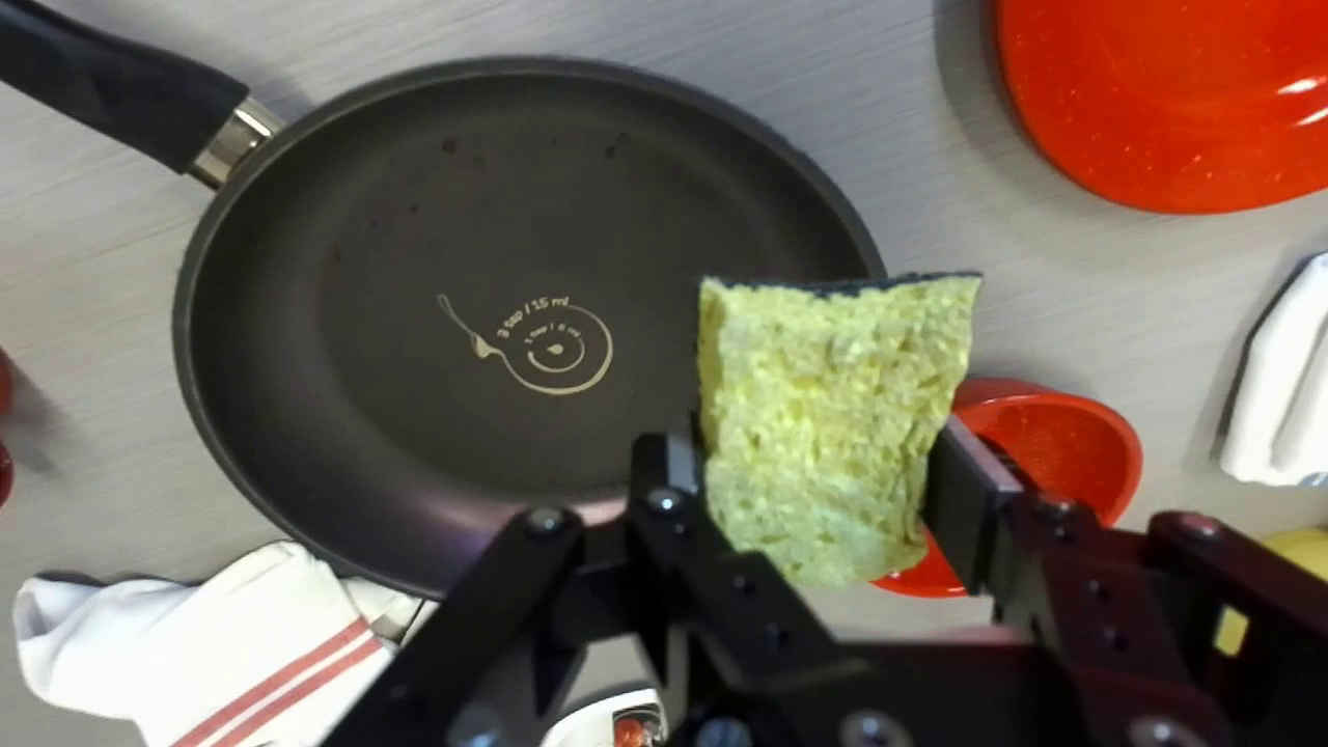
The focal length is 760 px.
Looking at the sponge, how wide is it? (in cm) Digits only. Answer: 4.9
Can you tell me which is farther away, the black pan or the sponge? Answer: black pan
